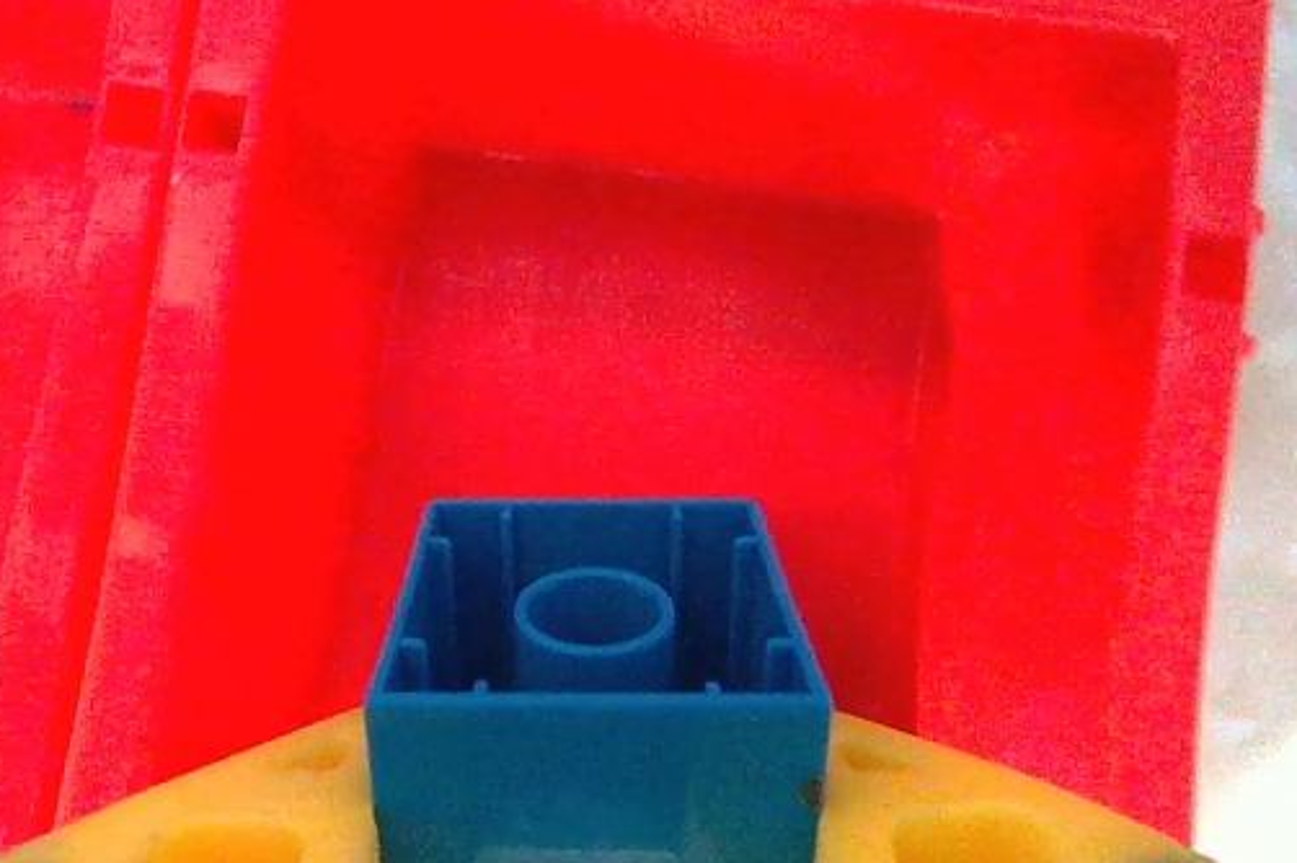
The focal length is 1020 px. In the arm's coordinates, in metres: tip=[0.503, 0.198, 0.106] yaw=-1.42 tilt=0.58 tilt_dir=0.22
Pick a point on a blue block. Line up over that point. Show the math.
Blue block: pixel (598, 706)
Spot straight below the gripper: (567, 764)
Error right in the image ≈ 0.003 m
Error up in the image ≈ 0.010 m
Image right, in the arm's axes = (cos(yaw), sin(yaw)) = (cos(-1.42), sin(-1.42)) = (0.150, -0.989)
Image up, in the arm's axes = (-sin(yaw), cos(yaw)) = (0.989, 0.150)
Move = error right × image right + error up × image up = 0.003 × (0.150, -0.989) + 0.010 × (0.989, 0.150) = (0.010, -0.001) m
New position = tip + move = (0.503, 0.198) + (0.010, -0.001) = (0.513, 0.197) m
Length of the move = √(0.010² + (-0.001)²) = 0.010 m
Lined up before the move (within 0.02 m)? 0.010 < 0.02, so yes
